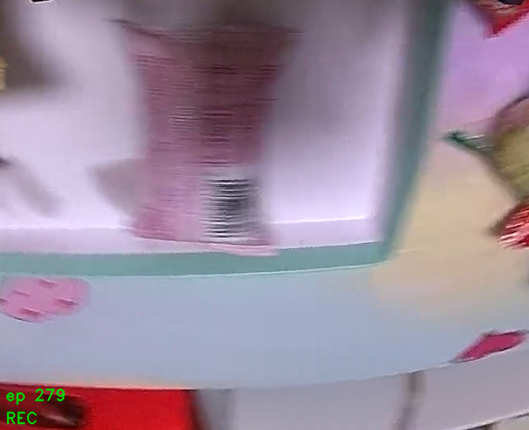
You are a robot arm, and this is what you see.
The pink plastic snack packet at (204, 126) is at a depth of 17 centimeters.
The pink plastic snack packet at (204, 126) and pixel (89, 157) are 8 centimeters apart.
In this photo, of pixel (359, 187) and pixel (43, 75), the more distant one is pixel (359, 187).
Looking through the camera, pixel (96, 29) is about 18 centimeters away.
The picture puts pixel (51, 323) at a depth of 31 centimeters.
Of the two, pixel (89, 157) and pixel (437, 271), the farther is pixel (437, 271).
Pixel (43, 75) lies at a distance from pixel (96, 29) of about 3 centimeters.
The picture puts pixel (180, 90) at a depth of 17 centimeters.
